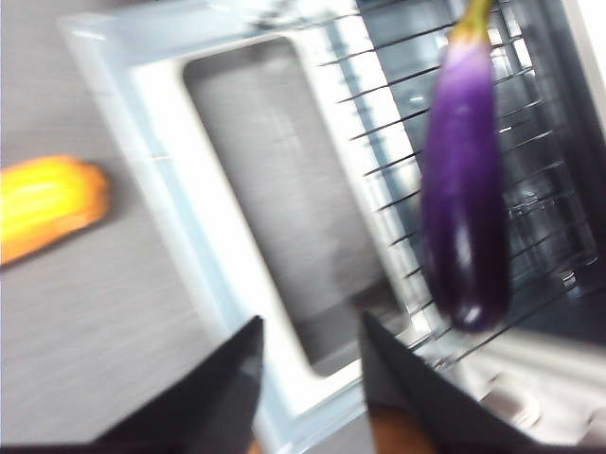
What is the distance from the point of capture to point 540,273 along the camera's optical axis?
1.163ft

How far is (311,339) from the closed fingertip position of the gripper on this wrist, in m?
0.208

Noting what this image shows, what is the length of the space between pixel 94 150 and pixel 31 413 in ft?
0.545

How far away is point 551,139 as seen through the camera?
14.07 inches

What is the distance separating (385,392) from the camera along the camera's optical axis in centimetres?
9.2

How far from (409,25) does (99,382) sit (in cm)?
34.0

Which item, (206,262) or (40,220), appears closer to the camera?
(40,220)

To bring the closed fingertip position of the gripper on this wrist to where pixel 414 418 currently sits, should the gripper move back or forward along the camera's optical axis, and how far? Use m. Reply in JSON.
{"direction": "back", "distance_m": 0.049}

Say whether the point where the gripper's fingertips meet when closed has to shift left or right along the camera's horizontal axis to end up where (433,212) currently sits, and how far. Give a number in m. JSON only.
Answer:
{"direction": "right", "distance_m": 0.074}

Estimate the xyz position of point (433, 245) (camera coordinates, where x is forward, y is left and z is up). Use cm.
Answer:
(26.1, -7.5, -1.2)

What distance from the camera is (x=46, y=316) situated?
26.3 centimetres

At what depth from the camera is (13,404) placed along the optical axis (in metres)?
0.256

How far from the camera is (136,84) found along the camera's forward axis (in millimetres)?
282

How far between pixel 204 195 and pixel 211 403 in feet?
0.766

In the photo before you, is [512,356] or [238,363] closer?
[238,363]

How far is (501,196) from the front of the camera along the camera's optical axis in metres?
0.252

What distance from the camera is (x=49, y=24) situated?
265mm

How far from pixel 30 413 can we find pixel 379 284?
0.823ft

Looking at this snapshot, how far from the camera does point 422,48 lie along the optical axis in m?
0.340

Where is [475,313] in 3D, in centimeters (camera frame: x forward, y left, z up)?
(25.3, -9.8, -5.2)

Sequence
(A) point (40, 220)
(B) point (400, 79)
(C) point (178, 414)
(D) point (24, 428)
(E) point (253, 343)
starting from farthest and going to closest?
(B) point (400, 79) > (D) point (24, 428) > (A) point (40, 220) > (E) point (253, 343) > (C) point (178, 414)

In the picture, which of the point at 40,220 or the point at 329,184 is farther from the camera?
the point at 329,184

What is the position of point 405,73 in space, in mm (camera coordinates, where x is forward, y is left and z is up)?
(335, -74, 119)

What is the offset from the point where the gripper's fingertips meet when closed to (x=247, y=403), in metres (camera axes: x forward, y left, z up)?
(-0.023, 0.016, -0.012)

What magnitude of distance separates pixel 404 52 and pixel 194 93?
165 millimetres

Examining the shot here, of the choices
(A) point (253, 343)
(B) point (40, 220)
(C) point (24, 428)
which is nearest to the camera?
(A) point (253, 343)
